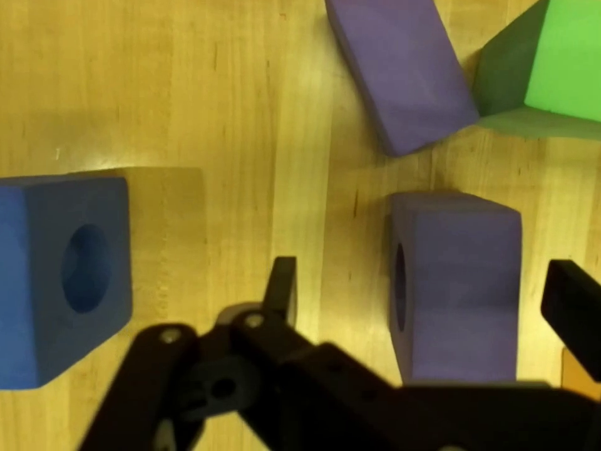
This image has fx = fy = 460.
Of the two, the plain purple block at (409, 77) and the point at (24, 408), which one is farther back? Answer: The point at (24, 408)
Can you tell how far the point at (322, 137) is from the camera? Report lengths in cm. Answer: 23.0cm
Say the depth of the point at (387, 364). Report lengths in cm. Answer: 24.5cm
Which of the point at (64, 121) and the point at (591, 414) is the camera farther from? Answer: The point at (64, 121)
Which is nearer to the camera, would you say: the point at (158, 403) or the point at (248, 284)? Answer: The point at (158, 403)
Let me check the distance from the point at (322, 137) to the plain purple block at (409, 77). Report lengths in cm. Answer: 5.8cm
